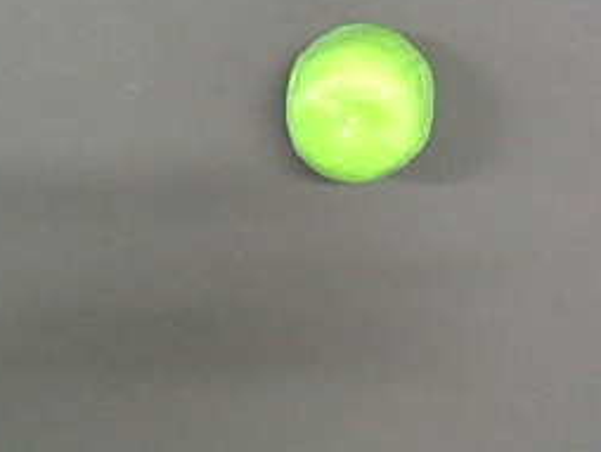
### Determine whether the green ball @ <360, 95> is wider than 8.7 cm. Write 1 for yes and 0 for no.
0

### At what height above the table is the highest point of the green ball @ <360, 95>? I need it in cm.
6.5

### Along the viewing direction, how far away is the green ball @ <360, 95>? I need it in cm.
42.6

